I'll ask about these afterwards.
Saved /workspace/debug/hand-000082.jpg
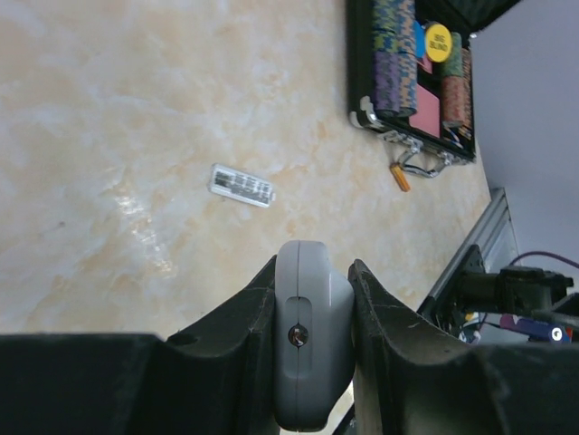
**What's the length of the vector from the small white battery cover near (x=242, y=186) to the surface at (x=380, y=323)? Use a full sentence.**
The distance separating the small white battery cover near (x=242, y=186) and the surface at (x=380, y=323) is roughly 0.257 meters.

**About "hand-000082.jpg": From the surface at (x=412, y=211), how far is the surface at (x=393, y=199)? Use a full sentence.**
The Euclidean distance from the surface at (x=412, y=211) to the surface at (x=393, y=199) measures 0.052 meters.

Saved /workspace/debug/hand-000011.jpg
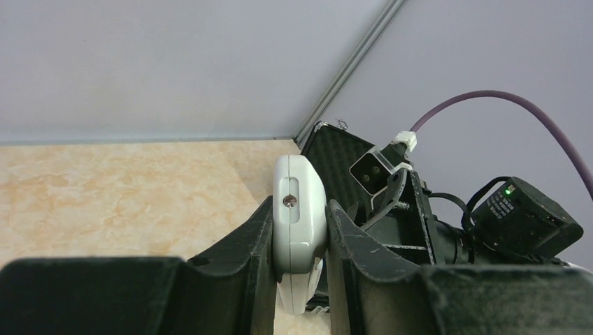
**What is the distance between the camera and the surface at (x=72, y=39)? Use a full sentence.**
The photo places the surface at (x=72, y=39) at a depth of 0.437 meters.

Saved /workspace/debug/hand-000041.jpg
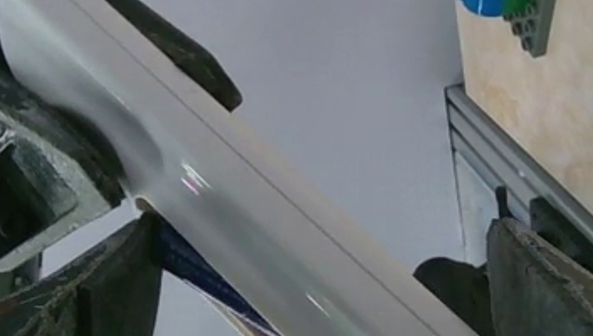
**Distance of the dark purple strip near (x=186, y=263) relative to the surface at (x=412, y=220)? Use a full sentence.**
The segment joining the surface at (x=412, y=220) and the dark purple strip near (x=186, y=263) has a length of 0.695 meters.

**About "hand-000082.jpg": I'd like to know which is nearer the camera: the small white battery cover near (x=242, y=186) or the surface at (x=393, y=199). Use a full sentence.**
Between the small white battery cover near (x=242, y=186) and the surface at (x=393, y=199), the one more in the foreground is the small white battery cover near (x=242, y=186).

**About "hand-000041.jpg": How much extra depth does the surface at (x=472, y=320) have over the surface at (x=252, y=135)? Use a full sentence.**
Taking the surface at (x=252, y=135) as the reference, the surface at (x=472, y=320) is farther away by 0.331 meters.

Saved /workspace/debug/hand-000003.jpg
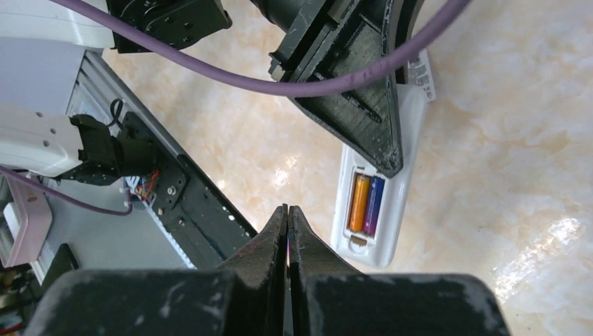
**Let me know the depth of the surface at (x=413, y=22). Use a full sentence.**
Seen from the camera, the surface at (x=413, y=22) lies at a depth of 0.192 meters.

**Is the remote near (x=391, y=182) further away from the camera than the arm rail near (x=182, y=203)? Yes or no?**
No.

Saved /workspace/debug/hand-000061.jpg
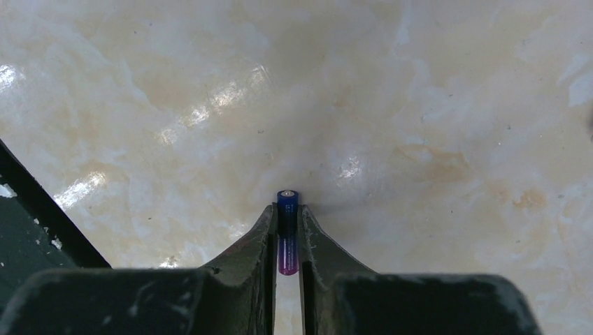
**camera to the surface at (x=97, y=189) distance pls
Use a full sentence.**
The estimated depth of the surface at (x=97, y=189) from the camera is 0.148 meters.

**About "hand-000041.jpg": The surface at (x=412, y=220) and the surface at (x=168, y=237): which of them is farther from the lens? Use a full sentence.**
Between the surface at (x=412, y=220) and the surface at (x=168, y=237), the more distant from the lens is the surface at (x=412, y=220).

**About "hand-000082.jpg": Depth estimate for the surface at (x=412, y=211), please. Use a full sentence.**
The surface at (x=412, y=211) appears at a camera distance of 0.533 meters.

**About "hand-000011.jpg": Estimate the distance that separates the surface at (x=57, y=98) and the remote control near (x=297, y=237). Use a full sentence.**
Measured in 3D, the distance from the surface at (x=57, y=98) to the remote control near (x=297, y=237) is 0.563 meters.

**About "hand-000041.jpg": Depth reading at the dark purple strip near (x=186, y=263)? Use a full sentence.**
Along the camera's viewing axis, the dark purple strip near (x=186, y=263) is 0.139 meters out.

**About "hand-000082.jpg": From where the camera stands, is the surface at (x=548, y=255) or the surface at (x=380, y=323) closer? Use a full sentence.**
Of the surface at (x=548, y=255) and the surface at (x=380, y=323), the one in front from the camera's view is the surface at (x=380, y=323).

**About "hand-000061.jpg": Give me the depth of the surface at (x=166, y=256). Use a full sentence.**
Relative to the camera, the surface at (x=166, y=256) sits at a depth of 0.159 meters.

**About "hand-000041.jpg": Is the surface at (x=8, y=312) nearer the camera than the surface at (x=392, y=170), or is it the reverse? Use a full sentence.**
Comparing the surface at (x=8, y=312) with the surface at (x=392, y=170), the nearer to the camera is the surface at (x=8, y=312).

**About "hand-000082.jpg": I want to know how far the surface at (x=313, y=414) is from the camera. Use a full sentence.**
Relative to the camera, the surface at (x=313, y=414) sits at a depth of 0.094 meters.

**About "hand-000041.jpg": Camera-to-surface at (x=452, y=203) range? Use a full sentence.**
The camera's distance to the surface at (x=452, y=203) comes out to 0.816 meters.

